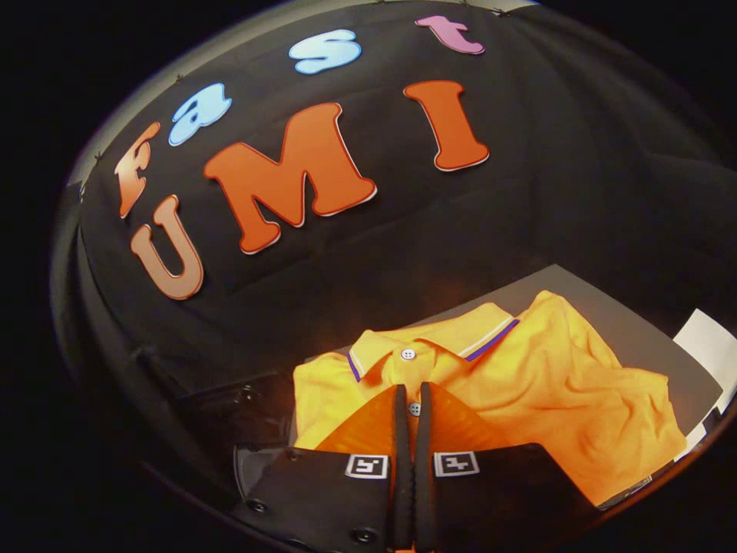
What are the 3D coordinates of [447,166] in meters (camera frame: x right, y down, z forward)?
(0.180, -0.311, 0.526)

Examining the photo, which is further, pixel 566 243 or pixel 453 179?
pixel 566 243

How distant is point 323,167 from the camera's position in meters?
0.508

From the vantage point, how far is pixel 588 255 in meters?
0.643

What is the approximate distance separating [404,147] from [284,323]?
61.3 centimetres

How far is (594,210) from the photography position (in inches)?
22.25

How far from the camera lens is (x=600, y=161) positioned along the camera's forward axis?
484 mm

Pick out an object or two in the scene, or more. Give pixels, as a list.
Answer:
- tabletop [606,307]
- orange polo shirt [529,384]

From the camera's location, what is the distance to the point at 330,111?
0.447 metres

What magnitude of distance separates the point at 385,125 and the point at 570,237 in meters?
0.699

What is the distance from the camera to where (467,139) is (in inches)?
19.41

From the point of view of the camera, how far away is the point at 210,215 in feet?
1.708

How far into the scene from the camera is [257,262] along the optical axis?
23.15 inches

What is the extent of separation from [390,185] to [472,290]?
409mm

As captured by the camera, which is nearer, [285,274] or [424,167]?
[424,167]

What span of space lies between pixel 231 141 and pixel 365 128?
13.38 inches

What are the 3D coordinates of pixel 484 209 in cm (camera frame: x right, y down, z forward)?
(29.5, -20.6, 57.5)
